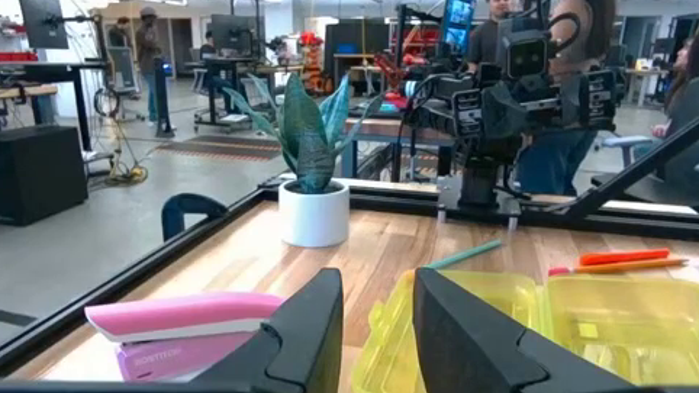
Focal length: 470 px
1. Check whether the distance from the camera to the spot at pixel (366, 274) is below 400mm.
No.
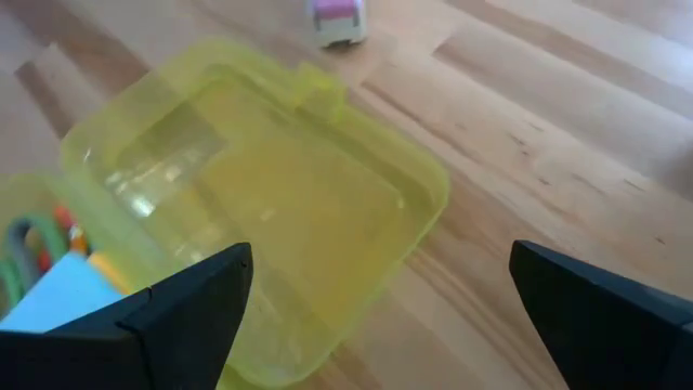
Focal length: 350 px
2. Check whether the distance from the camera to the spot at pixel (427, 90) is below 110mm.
No.
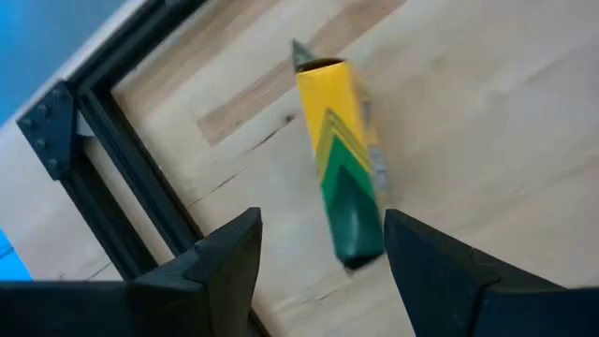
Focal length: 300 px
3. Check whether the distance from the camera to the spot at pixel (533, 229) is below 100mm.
No.
